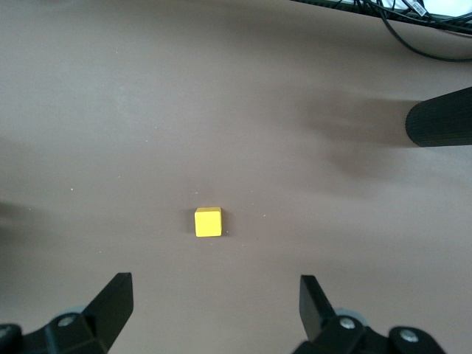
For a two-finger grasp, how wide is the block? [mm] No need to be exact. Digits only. 50
